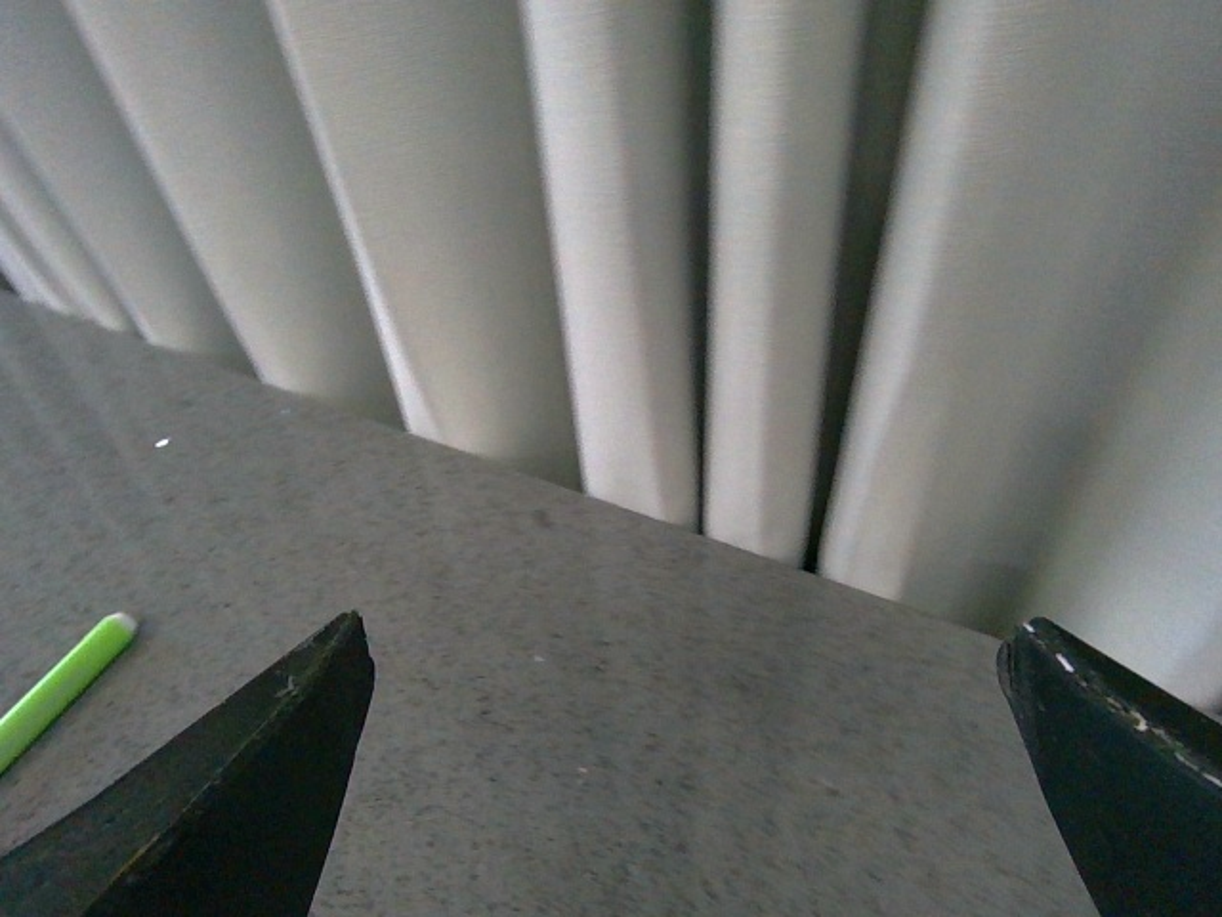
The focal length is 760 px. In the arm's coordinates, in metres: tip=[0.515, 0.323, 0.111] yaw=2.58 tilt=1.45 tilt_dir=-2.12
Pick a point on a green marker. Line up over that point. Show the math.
Green marker: at (73, 673)
Where the gripper would land: below the image
Gap right in the image ≈ -0.275 m
Gap up in the image ≈ 0.152 m
Image right, in the arm's axes = (cos(yaw), sin(yaw)) = (cos(2.58), sin(2.58)) = (-0.846, 0.533)
Image up, in the arm's axes = (-sin(yaw), cos(yaw)) = (-0.533, -0.846)
Move = gap right · image right + gap up · image up = -0.275 · (-0.846, 0.533) + 0.152 · (-0.533, -0.846) = (0.152, -0.275) m
Target = tip + move = (0.515, 0.323) + (0.152, -0.275) = (0.667, 0.048) m
Length of the move = √(0.152² + (-0.275)²) = 0.314 m
Lined up before the move (within 0.02 m)? 0.314 ≥ 0.02, so no
